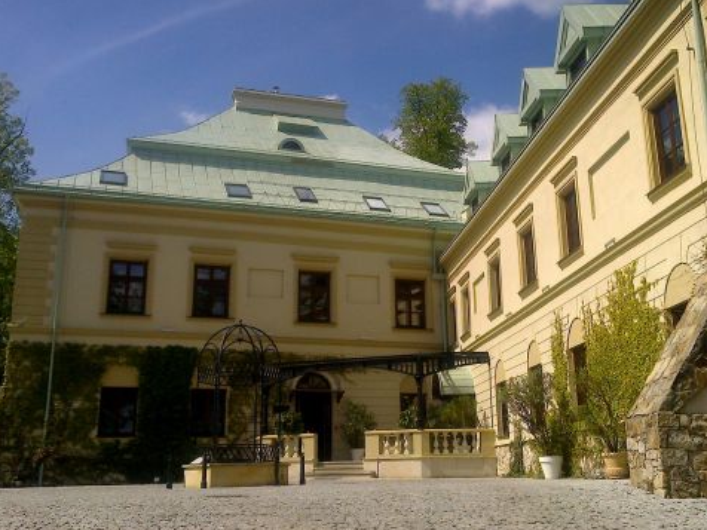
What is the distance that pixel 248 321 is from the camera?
2630 centimetres

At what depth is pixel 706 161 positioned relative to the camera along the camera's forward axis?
39.7ft

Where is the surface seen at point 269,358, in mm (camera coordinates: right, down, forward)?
(-2689, 2994, 25604)

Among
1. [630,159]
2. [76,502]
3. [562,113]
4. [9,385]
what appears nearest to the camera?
[76,502]

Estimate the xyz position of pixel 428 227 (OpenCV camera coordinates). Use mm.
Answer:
(2718, -1350, 28513)

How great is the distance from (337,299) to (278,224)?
10.7 ft

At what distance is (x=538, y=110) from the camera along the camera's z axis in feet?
66.7

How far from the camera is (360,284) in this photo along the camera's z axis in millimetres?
27664

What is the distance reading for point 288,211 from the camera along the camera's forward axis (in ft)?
88.5

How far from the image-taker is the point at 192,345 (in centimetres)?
2569

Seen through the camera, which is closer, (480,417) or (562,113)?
(562,113)

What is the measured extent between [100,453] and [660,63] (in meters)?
18.8

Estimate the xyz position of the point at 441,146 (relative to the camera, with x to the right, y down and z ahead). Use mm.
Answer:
(4447, -5982, 39429)

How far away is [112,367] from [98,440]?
2204 mm

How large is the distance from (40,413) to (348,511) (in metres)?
17.2

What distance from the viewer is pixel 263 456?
17.1 m

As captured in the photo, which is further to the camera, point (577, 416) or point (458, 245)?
point (458, 245)

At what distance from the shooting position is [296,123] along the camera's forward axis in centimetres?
3237

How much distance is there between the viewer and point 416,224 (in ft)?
93.0

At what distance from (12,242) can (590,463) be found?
25.8 meters

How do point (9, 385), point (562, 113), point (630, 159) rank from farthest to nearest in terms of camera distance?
point (9, 385)
point (562, 113)
point (630, 159)

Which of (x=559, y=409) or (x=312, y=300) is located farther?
(x=312, y=300)

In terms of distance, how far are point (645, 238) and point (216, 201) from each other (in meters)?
16.1
